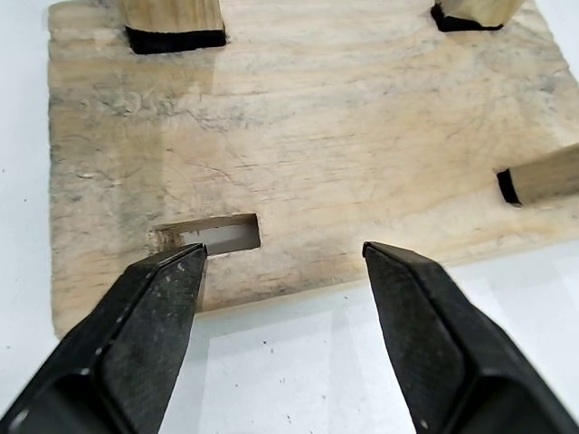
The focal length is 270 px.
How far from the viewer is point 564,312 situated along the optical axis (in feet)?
0.41

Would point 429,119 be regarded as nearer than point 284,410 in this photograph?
No

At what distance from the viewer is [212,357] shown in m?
0.10

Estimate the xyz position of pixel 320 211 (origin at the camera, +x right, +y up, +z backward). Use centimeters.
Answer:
(1.4, 0.9, -11.4)

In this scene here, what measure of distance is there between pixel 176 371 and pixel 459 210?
12.5 centimetres

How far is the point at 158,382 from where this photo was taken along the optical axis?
6.8 centimetres

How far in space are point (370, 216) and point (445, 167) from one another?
46mm

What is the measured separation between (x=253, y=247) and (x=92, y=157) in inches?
2.89

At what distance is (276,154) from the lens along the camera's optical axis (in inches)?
4.66

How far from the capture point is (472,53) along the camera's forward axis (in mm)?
144

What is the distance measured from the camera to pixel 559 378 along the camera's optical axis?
117 millimetres

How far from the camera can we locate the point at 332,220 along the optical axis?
0.11 m

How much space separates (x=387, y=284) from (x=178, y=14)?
0.452ft

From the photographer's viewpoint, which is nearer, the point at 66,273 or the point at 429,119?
the point at 66,273

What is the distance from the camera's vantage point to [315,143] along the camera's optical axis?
4.80 inches

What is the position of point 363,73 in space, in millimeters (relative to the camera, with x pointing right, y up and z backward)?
(37, 78, -134)

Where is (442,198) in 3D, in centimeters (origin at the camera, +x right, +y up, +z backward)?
(6.9, 1.6, -12.3)

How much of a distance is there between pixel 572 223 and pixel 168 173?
180 millimetres

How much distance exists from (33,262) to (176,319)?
0.07 m

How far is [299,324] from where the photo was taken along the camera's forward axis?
11.0 centimetres
